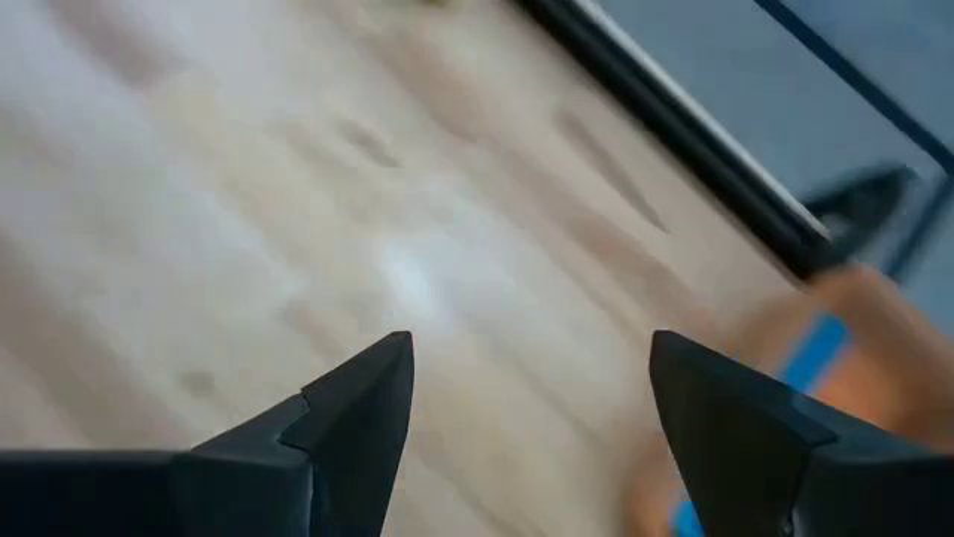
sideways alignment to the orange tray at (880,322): right by 22.9 cm
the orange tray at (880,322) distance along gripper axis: 16.4 cm
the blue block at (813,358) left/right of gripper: right
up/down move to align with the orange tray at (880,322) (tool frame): down by 7.5 cm
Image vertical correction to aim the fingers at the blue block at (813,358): down
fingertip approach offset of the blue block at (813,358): 13.9 cm
